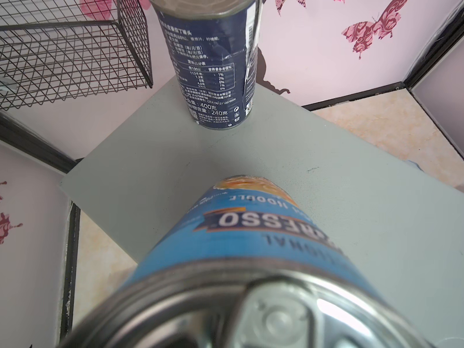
[INFO] the lowered tall can at pixel (210, 30) distance (gripper tips) (inches): 5.1
